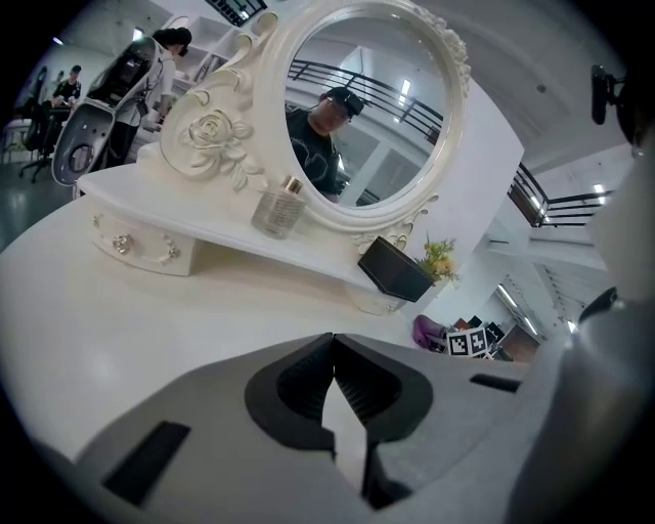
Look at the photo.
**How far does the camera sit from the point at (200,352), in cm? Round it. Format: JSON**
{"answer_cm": 12}

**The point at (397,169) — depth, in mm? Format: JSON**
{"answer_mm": 2555}

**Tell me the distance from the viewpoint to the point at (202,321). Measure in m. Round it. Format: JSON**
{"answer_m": 0.15}

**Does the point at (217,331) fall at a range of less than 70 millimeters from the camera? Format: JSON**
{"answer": false}

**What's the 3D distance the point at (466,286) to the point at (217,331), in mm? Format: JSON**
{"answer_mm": 4171}

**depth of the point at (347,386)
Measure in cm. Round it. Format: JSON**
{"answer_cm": 9}

